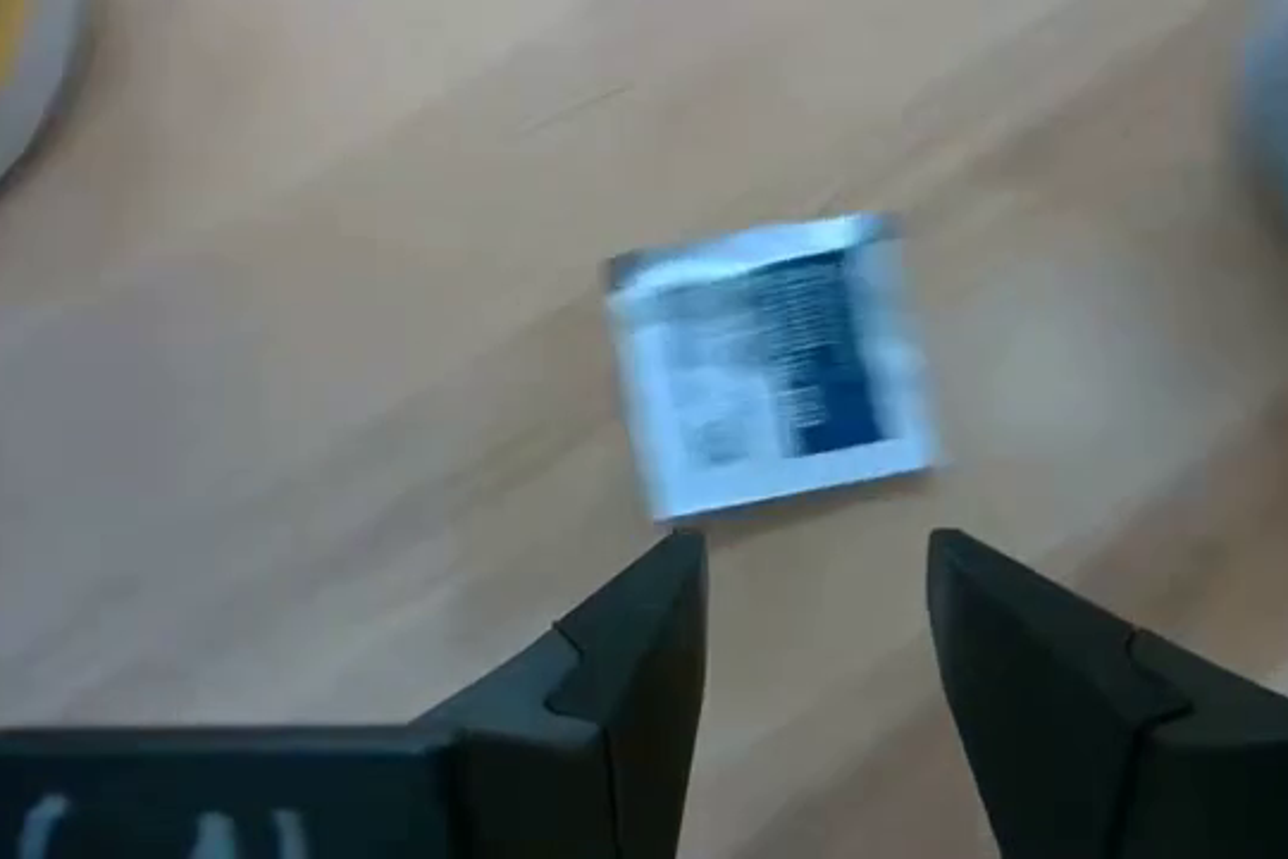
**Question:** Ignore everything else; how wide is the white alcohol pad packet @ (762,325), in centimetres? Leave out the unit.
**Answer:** 5.6

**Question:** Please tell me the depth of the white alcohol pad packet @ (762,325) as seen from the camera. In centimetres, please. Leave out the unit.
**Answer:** 14.5

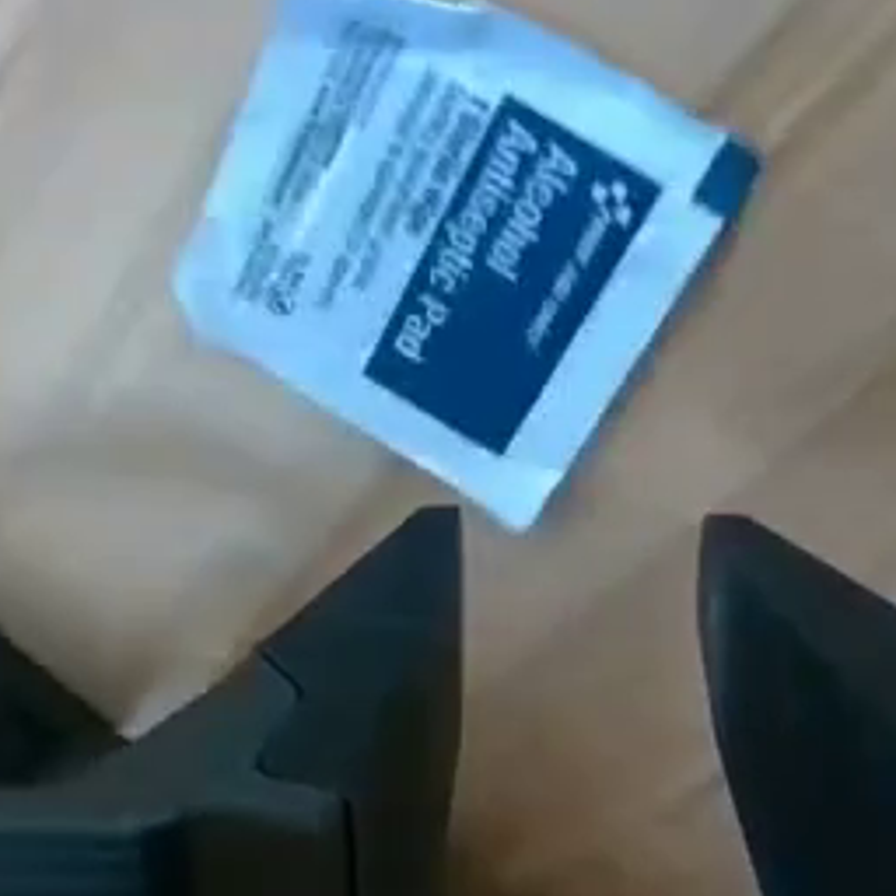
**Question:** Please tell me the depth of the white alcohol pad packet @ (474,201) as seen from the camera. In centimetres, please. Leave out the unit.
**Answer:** 12.0

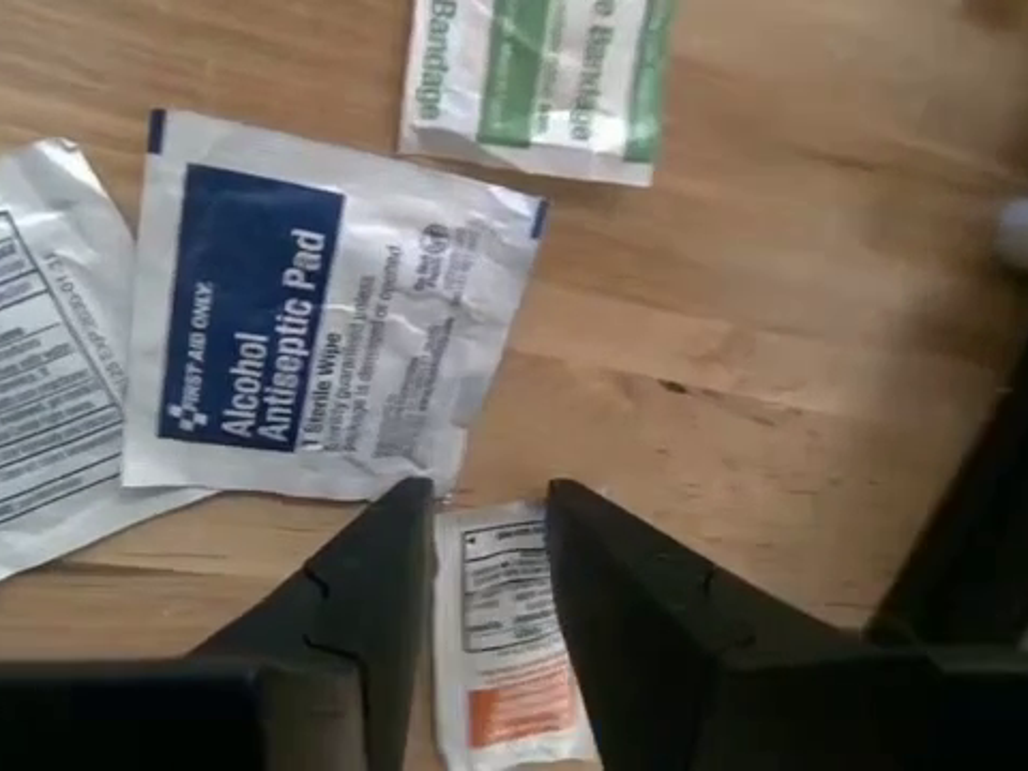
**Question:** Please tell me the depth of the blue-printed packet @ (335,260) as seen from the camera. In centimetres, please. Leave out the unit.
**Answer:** 8.8

